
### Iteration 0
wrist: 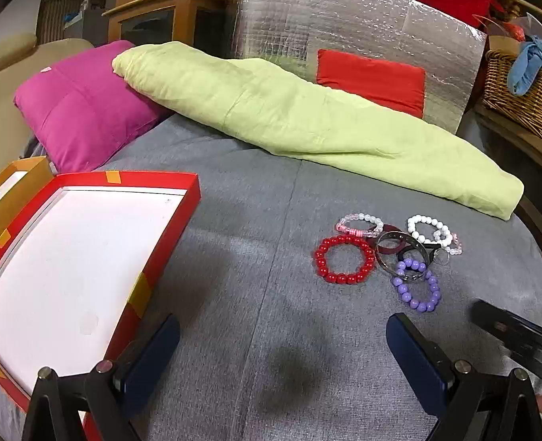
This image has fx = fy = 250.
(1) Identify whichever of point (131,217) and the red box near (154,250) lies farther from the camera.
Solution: Point (131,217).
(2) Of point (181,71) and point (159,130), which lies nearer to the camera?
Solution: Point (181,71).

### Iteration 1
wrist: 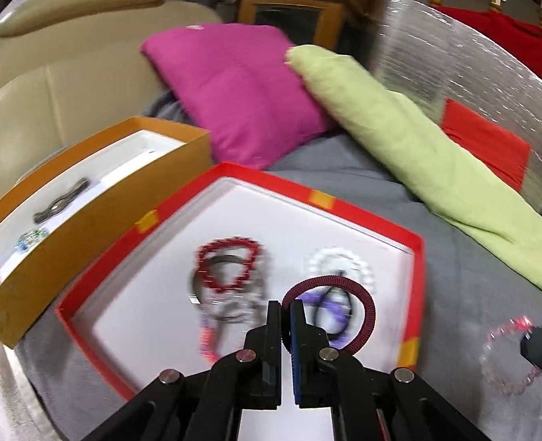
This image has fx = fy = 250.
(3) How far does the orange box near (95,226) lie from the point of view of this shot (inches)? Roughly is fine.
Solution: 8 in.
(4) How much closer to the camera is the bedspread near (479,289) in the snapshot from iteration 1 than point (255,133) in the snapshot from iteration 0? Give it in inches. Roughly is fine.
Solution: 5 in.
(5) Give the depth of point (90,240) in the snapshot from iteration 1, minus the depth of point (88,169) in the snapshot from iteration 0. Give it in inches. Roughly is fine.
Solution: -5 in.

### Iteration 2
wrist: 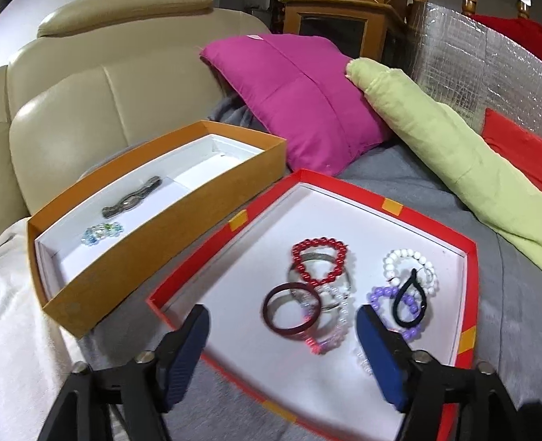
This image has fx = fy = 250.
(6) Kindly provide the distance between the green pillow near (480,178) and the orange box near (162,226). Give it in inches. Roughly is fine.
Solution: 19 in.
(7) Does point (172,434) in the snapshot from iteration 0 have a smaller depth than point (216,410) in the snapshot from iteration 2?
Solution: Yes.
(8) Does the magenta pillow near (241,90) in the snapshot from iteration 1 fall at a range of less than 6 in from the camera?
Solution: No.
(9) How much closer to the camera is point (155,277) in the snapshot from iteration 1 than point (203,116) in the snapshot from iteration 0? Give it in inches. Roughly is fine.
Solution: 7 in.
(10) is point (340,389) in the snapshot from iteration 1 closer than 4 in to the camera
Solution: Yes.
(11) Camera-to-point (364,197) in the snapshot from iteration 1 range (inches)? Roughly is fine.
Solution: 14 in.
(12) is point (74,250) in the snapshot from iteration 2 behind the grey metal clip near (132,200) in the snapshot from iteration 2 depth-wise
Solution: No.
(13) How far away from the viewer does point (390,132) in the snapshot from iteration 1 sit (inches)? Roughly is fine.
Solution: 14 in.
